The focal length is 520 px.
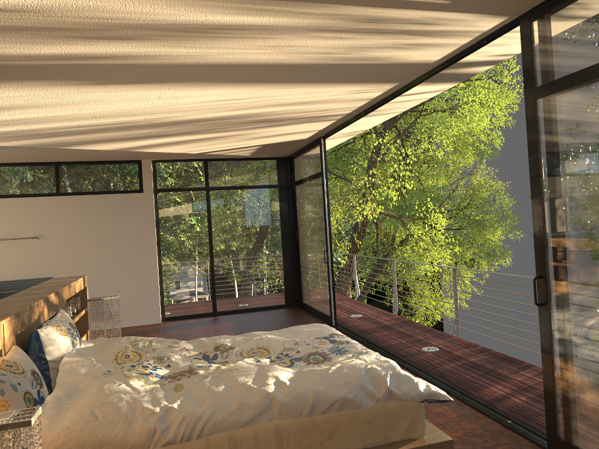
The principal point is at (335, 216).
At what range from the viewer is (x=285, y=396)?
2.46 metres

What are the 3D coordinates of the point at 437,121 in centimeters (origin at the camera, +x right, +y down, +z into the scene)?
(262, -243, 1325)

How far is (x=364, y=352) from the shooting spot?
10.1 feet

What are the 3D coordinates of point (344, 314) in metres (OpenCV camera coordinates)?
(0.12, 1.43, 7.51)

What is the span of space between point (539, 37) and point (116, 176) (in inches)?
260

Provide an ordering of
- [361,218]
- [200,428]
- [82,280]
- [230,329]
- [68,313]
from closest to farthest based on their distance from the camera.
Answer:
[200,428] < [68,313] < [82,280] < [230,329] < [361,218]

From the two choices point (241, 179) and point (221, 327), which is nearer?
point (221, 327)

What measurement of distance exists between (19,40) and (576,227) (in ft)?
8.48

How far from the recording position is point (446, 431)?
329 centimetres

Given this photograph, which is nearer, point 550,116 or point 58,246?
point 550,116

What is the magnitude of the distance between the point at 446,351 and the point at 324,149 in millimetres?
3079

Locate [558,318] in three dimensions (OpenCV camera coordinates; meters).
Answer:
(1.21, 0.55, 2.80)

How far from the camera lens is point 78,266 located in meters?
7.47

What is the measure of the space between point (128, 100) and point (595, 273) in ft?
8.79

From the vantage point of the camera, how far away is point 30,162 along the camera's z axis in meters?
7.32

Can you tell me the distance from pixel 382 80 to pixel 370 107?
1167 millimetres

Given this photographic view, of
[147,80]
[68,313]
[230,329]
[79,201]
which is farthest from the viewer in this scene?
[79,201]

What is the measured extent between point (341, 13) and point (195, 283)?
6.49 m

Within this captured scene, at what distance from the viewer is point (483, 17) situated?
2815mm

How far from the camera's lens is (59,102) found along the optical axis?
2.72m

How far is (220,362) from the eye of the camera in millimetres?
3120

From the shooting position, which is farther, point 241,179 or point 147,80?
point 241,179

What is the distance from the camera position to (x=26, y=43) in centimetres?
189
